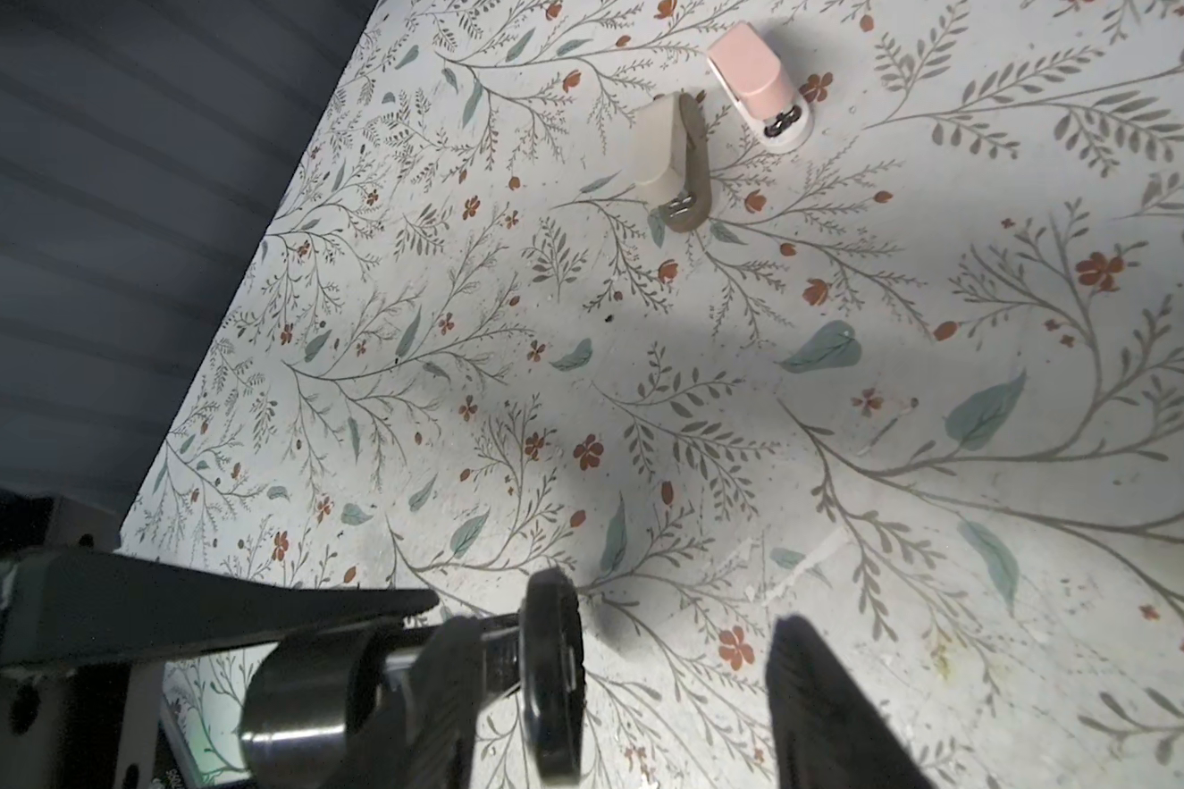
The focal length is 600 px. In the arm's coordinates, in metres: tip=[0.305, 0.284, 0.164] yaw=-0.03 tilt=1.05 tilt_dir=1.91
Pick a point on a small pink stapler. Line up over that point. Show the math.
Small pink stapler: pixel (743, 61)
Where the gripper would land: (851, 639)
Error right in the picture ≈ 0.001 m
Error up in the picture ≈ 0.220 m
Picture right, in the arm's axes = (cos(yaw), sin(yaw)) = (cos(-0.03), sin(-0.03)) = (1.000, -0.030)
Picture up, in the arm's axes = (-sin(yaw), cos(yaw)) = (0.030, 1.000)
Move = error right × picture right + error up × picture up = 0.001 × (1.000, -0.030) + 0.220 × (0.030, 1.000) = (0.008, 0.220) m
Goal = tip + move = (0.305, 0.284) + (0.008, 0.220) = (0.313, 0.504) m
Length of the move = √(0.008² + 0.220²) = 0.220 m
Lined up already (within 0.02 m)? 0.220 ≥ 0.02, so no
